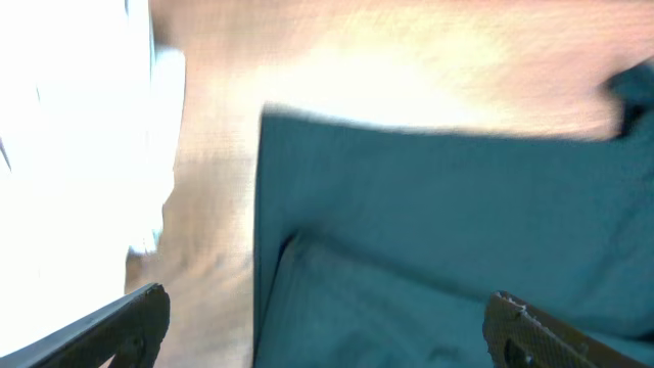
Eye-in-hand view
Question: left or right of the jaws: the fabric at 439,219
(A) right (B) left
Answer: (A)

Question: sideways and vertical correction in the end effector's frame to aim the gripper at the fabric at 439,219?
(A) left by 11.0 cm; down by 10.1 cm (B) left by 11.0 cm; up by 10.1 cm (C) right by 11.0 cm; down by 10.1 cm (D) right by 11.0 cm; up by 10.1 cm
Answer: (C)

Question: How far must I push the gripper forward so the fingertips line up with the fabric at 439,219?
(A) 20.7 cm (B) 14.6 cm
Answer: (A)

